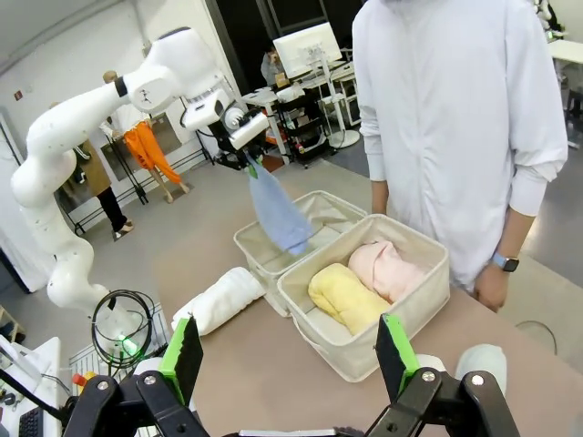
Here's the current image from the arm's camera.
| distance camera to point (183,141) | 429.0 centimetres |
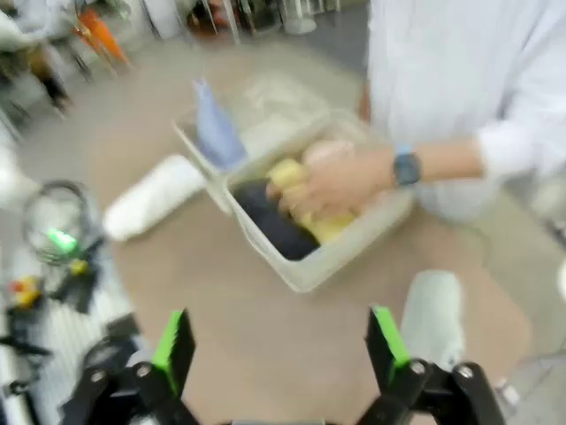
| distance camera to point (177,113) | 87.9 centimetres |
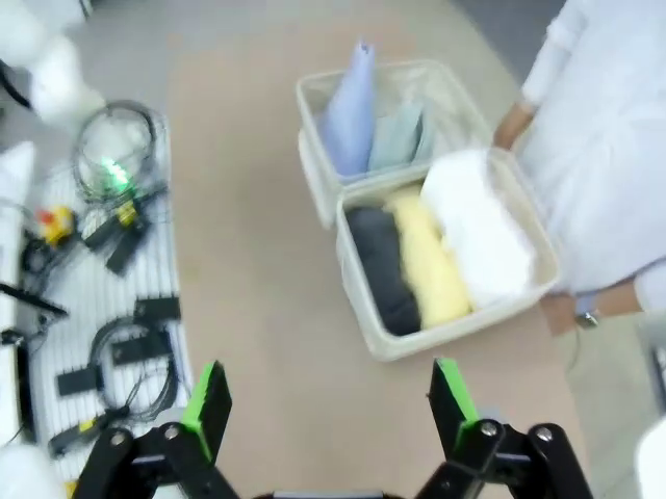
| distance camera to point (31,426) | 64.0 centimetres |
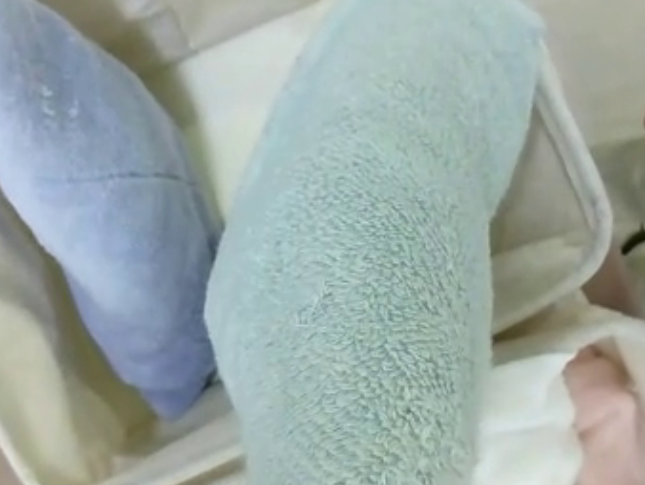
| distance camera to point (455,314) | 11.1 centimetres |
